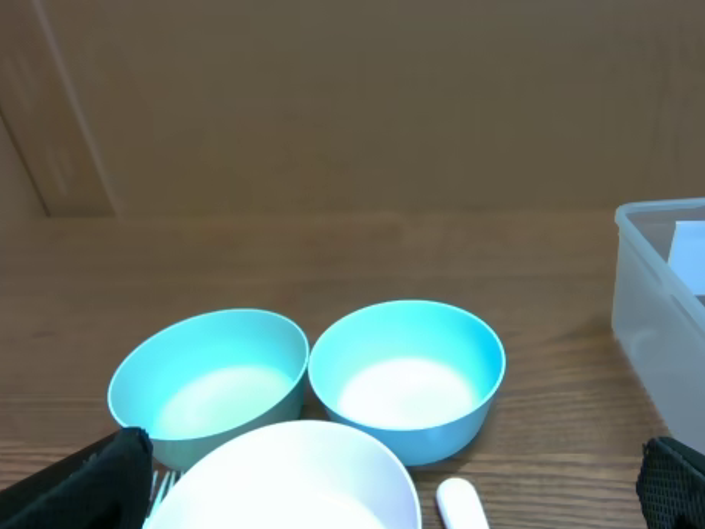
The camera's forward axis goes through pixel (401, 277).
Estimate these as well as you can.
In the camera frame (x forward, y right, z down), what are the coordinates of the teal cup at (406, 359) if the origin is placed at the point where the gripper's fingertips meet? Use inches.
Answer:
[10.7, 0.2, 1.0]
